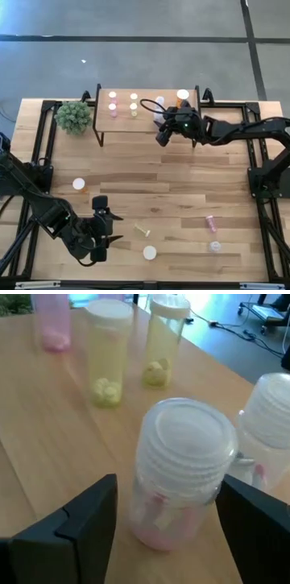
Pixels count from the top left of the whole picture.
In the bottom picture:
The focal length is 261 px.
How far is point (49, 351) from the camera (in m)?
0.214
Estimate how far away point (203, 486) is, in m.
0.087
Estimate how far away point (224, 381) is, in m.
0.221
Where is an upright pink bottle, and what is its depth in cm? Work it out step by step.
Pixel: (184, 471)
Opposite edges: (135, 465), (220, 484)
Span in pixels = sqrt((220 - 135)**2 + (484 - 465)**2) = 87 px
Actual span ~ 3.0 cm
Distance = focal length * actual span / span in pixels = 261 * 3.0 / 87 = 9.0 cm
